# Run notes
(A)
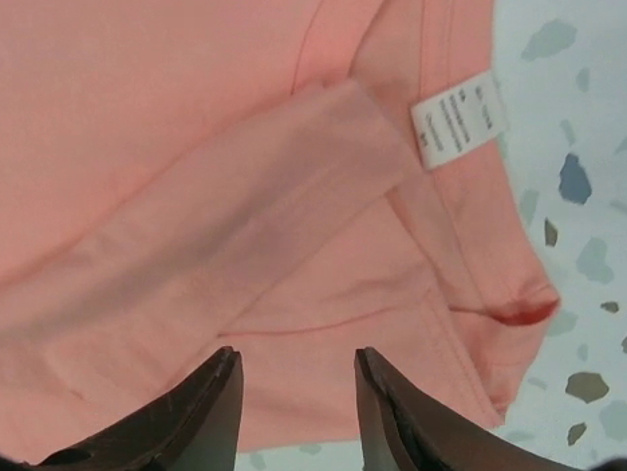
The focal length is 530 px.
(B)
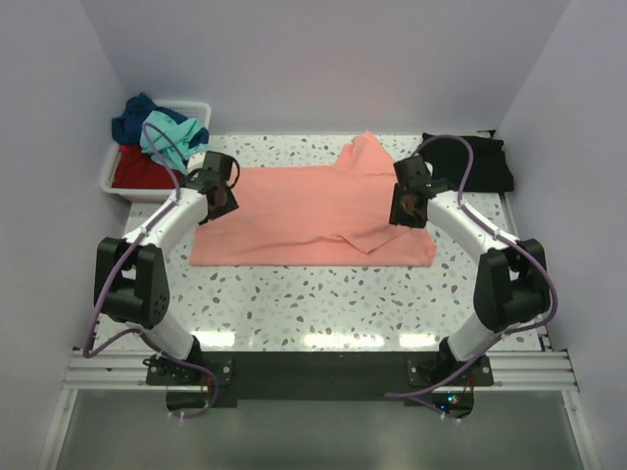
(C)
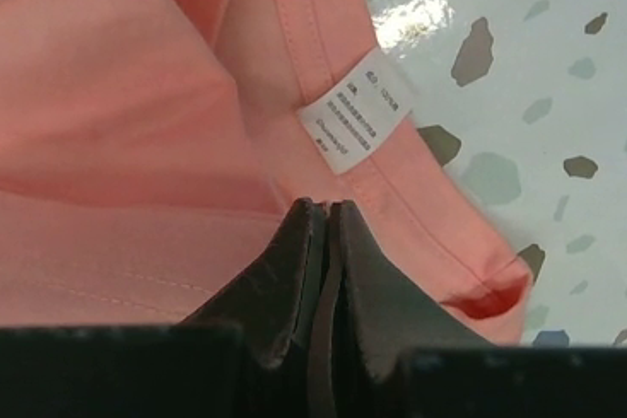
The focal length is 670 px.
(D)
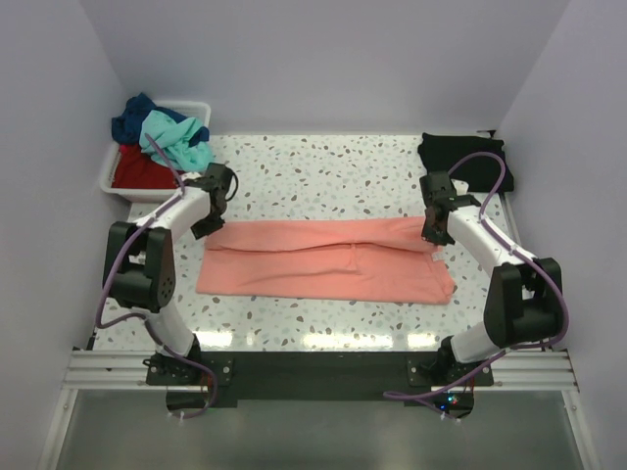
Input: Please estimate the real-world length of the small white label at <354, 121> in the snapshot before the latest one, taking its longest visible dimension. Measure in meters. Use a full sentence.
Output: A ruler laid along the small white label at <354, 121> in the snapshot before the latest one would read about 0.034 m.
